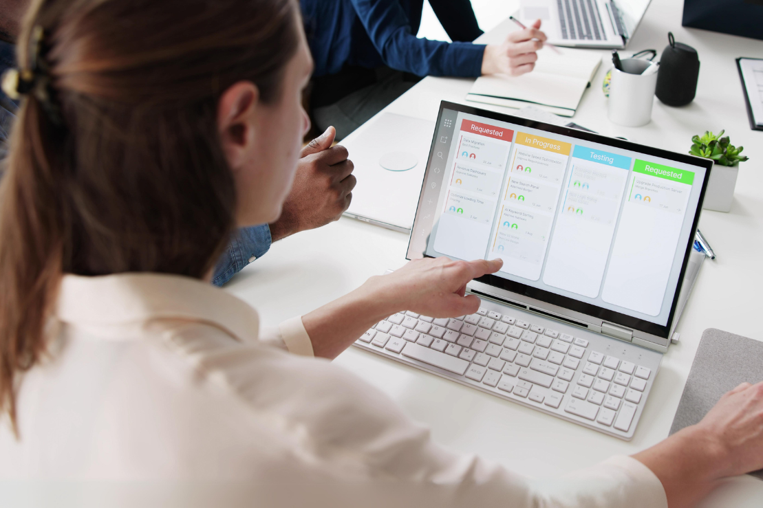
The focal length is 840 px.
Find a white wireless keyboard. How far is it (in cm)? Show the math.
Location: (528, 363)
Endpoints: (365, 332), (649, 389)
Apparent span = sqrt((649 - 365)**2 + (389 - 332)**2) = 290 px
Physical span ~ 33.3 cm
Depth = focal length * physical span / apparent span = 840 * 33.3 / 290 = 96.5 cm
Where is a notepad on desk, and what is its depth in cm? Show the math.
Location: (542, 82)
Endpoints: (465, 99), (597, 70)
Apparent span = sqrt((597 - 465)**2 + (99 - 70)**2) = 135 px
Physical span ~ 25.4 cm
Depth = focal length * physical span / apparent span = 840 * 25.4 / 135 = 158.0 cm
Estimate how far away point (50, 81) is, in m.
0.64
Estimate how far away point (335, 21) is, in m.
1.85
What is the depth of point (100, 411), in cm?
64.5
